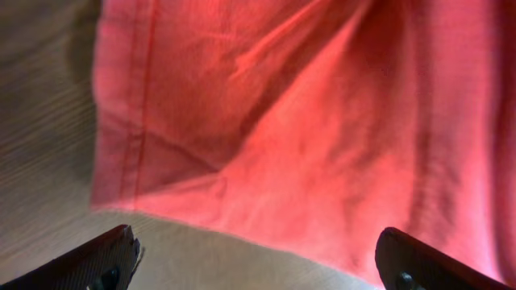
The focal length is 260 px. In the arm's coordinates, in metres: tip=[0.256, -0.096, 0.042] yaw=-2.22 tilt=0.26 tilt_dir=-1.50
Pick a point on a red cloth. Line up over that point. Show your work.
Red cloth: at (307, 120)
Spot straight below the gripper: (238, 187)
Gap right in the image: about 0.038 m
Gap up in the image: about 0.035 m
Image right, in the arm's axes = (cos(yaw), sin(yaw)) = (cos(-2.22), sin(-2.22)) = (-0.605, -0.797)
Image up, in the arm's axes = (-sin(yaw), cos(yaw)) = (0.797, -0.605)
Move = gap right * image right + gap up * image up = 0.038 * (-0.605, -0.797) + 0.035 * (0.797, -0.605) = (0.005, -0.051) m
New position = tip + move = (0.256, -0.096) + (0.005, -0.051) = (0.261, -0.147) m
Distance to move = sqrt(0.005^2 + (-0.051)^2) = 0.051 m
Lined up to begin with (within 0.02 m)? 0.051 >= 0.02, so no
